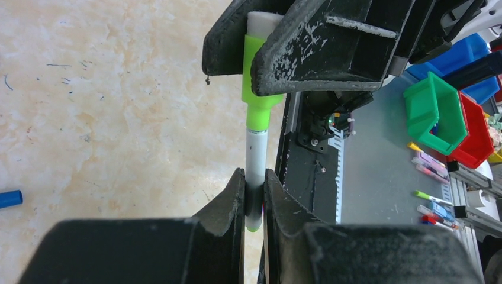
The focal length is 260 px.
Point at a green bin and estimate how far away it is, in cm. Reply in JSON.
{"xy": [431, 97], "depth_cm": 61.5}
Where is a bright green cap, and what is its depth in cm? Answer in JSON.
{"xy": [260, 103], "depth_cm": 9.6}
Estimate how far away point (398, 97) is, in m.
0.69
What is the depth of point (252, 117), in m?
0.11
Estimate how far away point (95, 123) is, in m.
0.32
